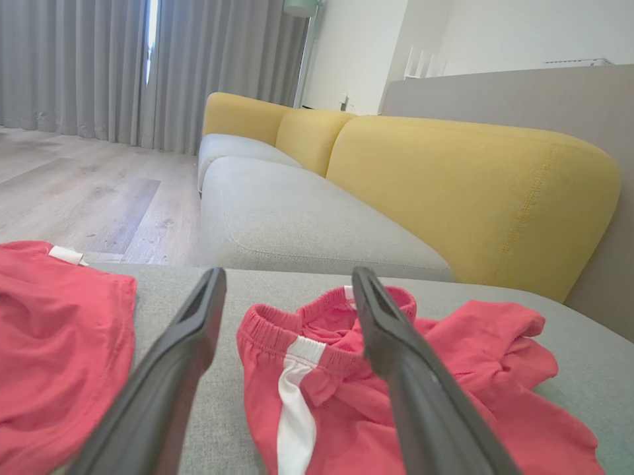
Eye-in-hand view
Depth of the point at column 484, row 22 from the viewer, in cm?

165.1cm

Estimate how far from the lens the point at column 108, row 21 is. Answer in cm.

278.5cm

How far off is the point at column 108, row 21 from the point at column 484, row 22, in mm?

3079mm

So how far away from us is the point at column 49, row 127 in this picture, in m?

2.884m

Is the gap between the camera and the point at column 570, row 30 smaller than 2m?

Yes

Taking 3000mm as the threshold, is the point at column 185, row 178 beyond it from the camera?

No

